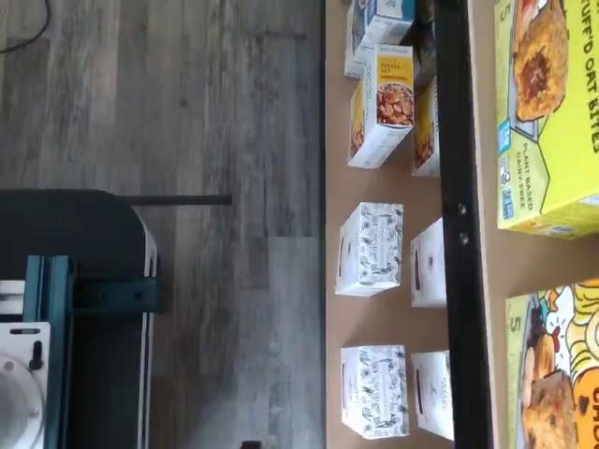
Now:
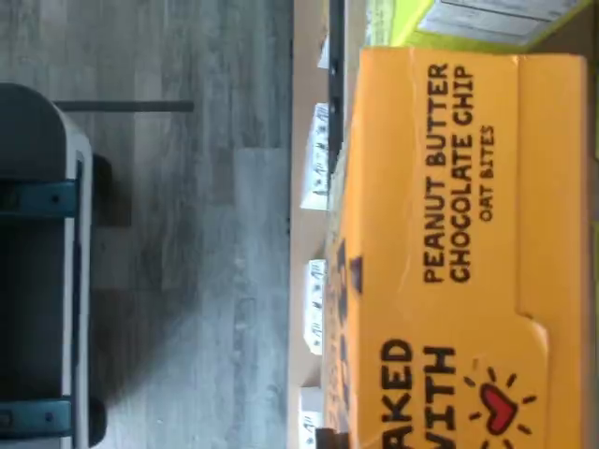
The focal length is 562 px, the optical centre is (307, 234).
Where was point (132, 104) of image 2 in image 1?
[175, 198]
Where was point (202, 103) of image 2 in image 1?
[239, 197]
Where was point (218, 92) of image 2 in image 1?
[254, 186]
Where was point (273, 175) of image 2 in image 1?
[305, 262]
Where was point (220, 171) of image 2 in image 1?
[255, 259]
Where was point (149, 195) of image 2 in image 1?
[189, 282]
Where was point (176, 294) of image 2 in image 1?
[214, 378]
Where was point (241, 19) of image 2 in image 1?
[274, 122]
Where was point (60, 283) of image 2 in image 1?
[136, 374]
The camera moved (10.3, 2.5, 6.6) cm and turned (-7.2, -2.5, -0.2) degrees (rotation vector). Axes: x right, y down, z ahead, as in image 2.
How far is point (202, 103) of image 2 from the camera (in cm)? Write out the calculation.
In image 1: (239, 197)
Lens distortion: small
Corrected for the turn = (239, 197) rotated by (7.2, 2.5, 0.2) degrees = (263, 125)
Shift in x = 263 − 202 = 61 px
Pixels from centre = 263 − 307 = -44 px
Depth = (focal length × move right − pixels from centre × move ahead) / shift = (562 × 10.3 − (-44) × 6.6) / 61 = (5788.6 − (-290.4)) / 61 = 6079 / 61 = 99.7 cm
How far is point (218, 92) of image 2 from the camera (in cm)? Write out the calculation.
In image 1: (254, 186)
Lens distortion: small
Corrected for the turn = (254, 186) rotated by (7.2, 2.5, 0.2) degrees = (278, 114)
Shift in x = 278 − 218 = 60 px
Pixels from centre = 278 − 307 = -29 px
Depth = (focal length × move right − pixels from centre × move ahead) / shift = (562 × 10.3 − (-29) × 6.6) / 60 = (5788.6 − (-191.4)) / 60 = 5980 / 60 = 99.7 cm
